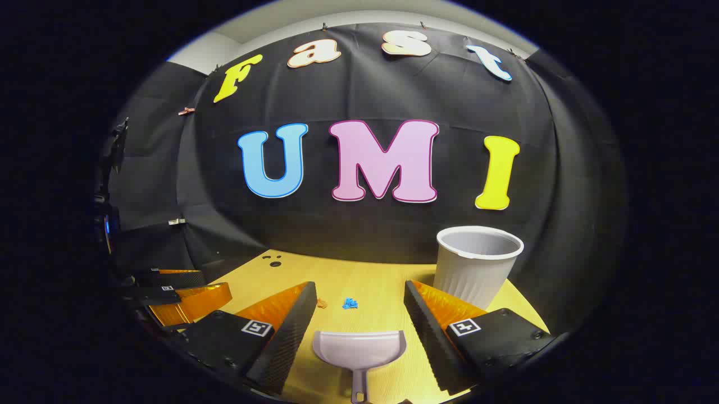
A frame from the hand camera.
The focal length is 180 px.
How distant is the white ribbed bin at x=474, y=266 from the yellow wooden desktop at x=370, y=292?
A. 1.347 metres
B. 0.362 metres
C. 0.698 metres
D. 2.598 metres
B. 0.362 metres
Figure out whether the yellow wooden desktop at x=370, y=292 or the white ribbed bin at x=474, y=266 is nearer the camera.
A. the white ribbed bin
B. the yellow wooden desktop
A. the white ribbed bin
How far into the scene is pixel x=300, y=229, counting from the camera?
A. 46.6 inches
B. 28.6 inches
B. 28.6 inches
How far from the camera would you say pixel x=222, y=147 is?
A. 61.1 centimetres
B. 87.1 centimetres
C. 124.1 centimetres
A. 61.1 centimetres
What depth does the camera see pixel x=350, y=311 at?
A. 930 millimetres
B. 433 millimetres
B. 433 millimetres
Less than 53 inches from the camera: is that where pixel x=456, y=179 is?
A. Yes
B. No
A. Yes
